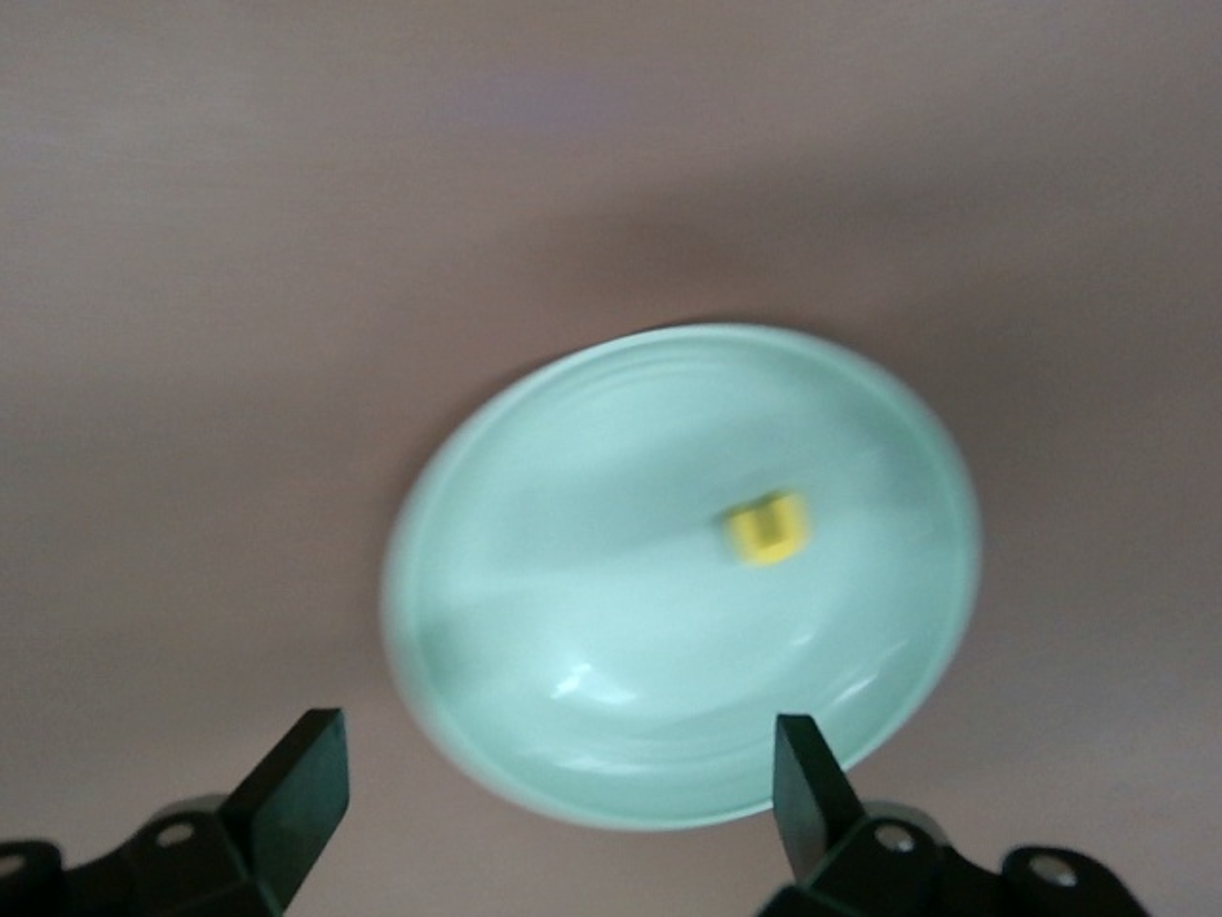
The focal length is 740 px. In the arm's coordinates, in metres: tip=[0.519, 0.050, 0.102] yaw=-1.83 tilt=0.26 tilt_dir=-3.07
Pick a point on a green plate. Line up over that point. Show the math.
Green plate: at (554, 574)
Spot straight below the gripper: (556, 534)
Offset right in the picture ≈ -0.001 m
Offset up in the picture ≈ -0.016 m
Picture right, in the arm's axes = (cos(yaw), sin(yaw)) = (cos(-1.83), sin(-1.83)) = (-0.256, -0.967)
Picture up, in the arm's axes = (-sin(yaw), cos(yaw)) = (0.967, -0.256)
Move = offset right × picture right + offset up × picture up = -0.001 × (-0.256, -0.967) + (-0.016) × (0.967, -0.256) = (-0.015, 0.005) m
New position = tip + move = (0.519, 0.050) + (-0.015, 0.005) = (0.504, 0.055) m
Length of the move = √((-0.015)² + 0.005²) = 0.016 m
Lined up before moving (within 0.02 m)? 0.016 < 0.02, so yes
